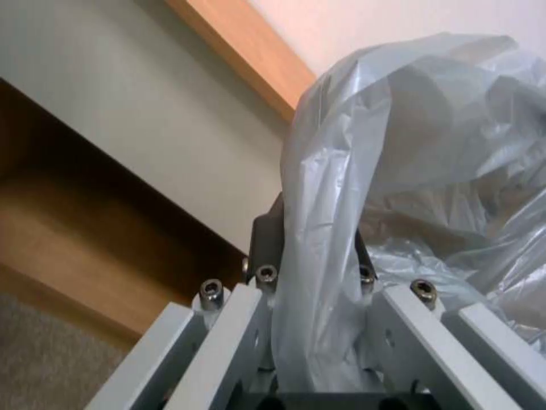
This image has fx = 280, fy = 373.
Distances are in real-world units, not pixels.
The point at 238,48 and the point at 246,325 are 19.8 centimeters apart.
The point at 101,32 sits 23.7 centimeters from the camera.
Measured from the camera, the point at 238,48 is 23.2 centimeters away.
The 3D distance between the point at 113,199 and the point at 51,105 comes to 29.4 centimeters.
The vector from the point at 79,176 to the point at 282,39 has a length of 42.6 centimeters.
The point at 79,176 is at a depth of 51.3 centimeters.
The point at 246,325 lies at roughly 7.9 centimeters from the camera.
The estimated depth of the point at 113,199 from the camera is 53.4 centimeters.
